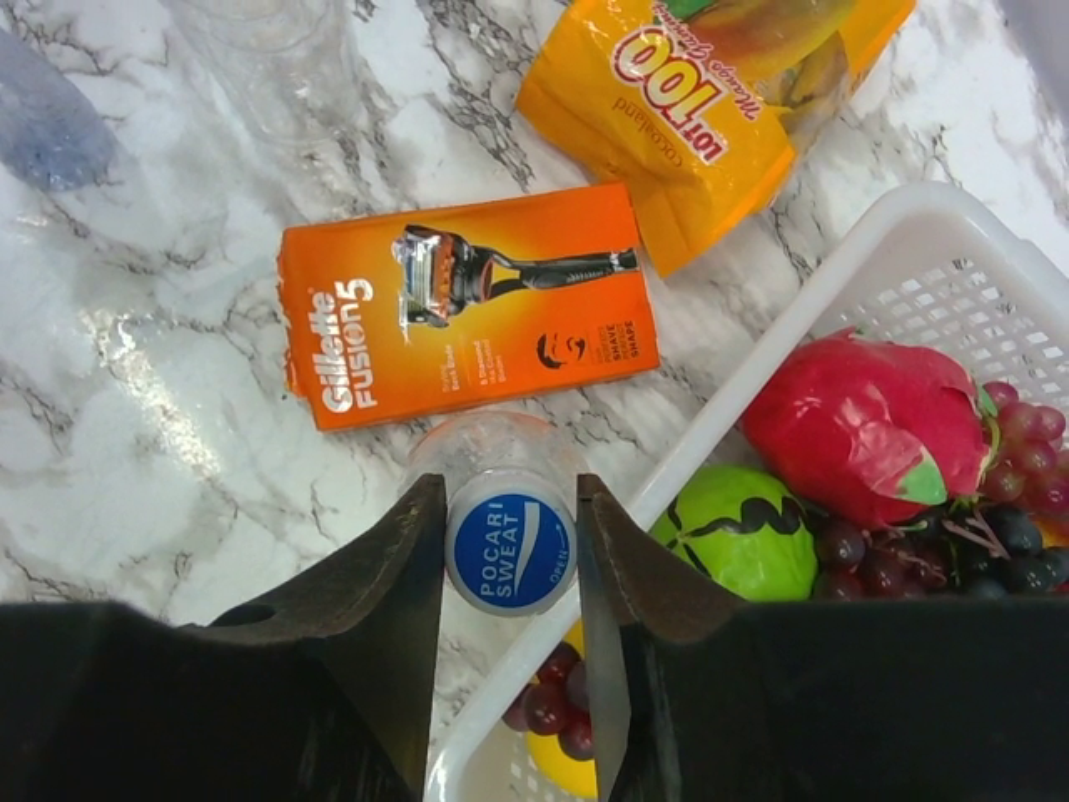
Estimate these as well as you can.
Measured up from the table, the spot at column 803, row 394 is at 7.9 cm.
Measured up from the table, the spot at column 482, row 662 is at 0.0 cm.
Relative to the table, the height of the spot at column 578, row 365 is 2.4 cm.
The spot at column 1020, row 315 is 9.0 cm above the table.
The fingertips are 20.3 cm off the table.
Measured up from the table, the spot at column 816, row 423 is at 8.3 cm.
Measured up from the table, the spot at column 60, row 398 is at 0.0 cm.
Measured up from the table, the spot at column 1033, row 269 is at 10.5 cm.
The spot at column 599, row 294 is 2.2 cm above the table.
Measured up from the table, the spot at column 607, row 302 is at 2.2 cm.
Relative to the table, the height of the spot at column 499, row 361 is 2.4 cm.
